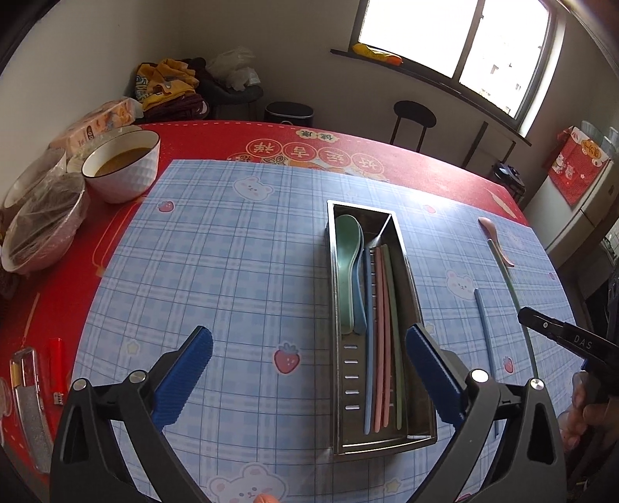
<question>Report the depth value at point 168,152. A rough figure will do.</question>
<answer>16 in</answer>
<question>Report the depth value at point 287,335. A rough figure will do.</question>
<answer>9 in</answer>
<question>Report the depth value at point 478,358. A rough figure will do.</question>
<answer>9 in</answer>
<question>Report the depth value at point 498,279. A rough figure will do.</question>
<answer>13 in</answer>
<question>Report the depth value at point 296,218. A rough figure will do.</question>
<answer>13 in</answer>
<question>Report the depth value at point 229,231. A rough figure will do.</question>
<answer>12 in</answer>
